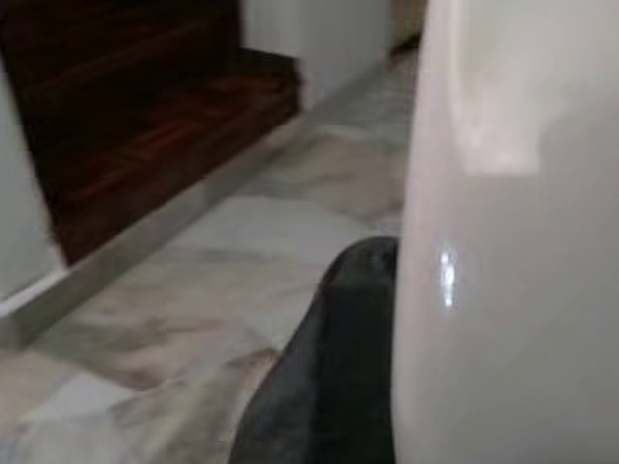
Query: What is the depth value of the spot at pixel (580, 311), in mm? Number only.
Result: 63
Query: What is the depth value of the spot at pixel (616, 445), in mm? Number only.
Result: 66
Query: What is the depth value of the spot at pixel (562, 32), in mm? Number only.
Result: 58
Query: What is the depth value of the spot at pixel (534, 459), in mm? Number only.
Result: 69
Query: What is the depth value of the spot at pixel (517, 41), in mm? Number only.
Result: 61
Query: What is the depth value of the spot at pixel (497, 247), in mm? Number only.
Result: 64
